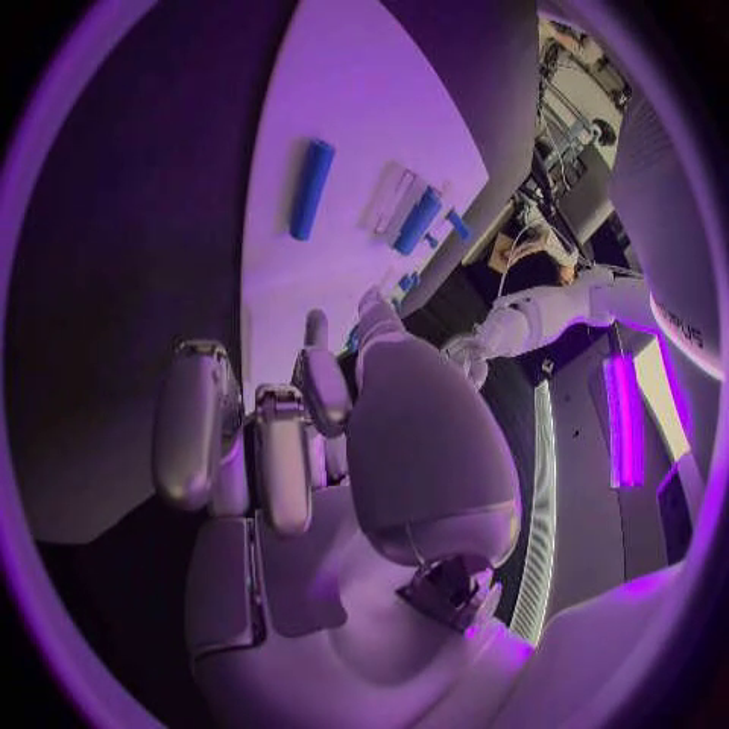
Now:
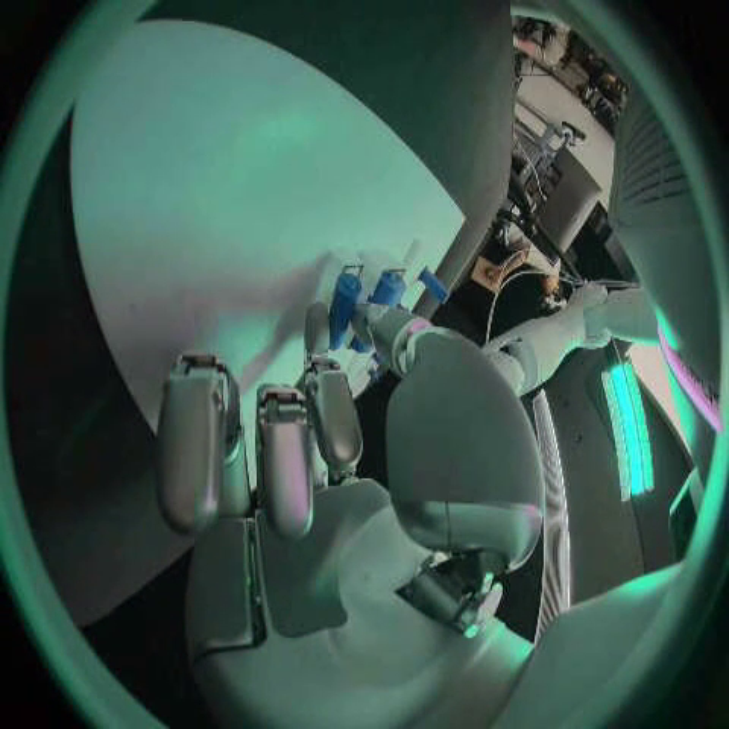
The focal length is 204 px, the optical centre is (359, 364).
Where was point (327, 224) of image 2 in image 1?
[395, 138]
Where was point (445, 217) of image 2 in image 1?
[472, 170]
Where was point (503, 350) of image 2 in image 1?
[512, 306]
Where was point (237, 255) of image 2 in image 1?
[344, 134]
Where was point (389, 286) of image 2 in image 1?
[430, 198]
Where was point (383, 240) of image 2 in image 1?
[425, 168]
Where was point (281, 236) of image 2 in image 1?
[370, 133]
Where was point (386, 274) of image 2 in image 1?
[428, 189]
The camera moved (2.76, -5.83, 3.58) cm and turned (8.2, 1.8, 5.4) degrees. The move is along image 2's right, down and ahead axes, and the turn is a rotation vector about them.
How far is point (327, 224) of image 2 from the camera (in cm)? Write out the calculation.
Match in image 1: (395, 138)
Lens distortion: too large to triangulate
Depth by eye ~ 9.6 cm
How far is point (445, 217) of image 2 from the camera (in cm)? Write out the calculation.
Match in image 1: (472, 170)
Lens distortion: too large to triangulate
Depth by eye ~ 20.9 cm
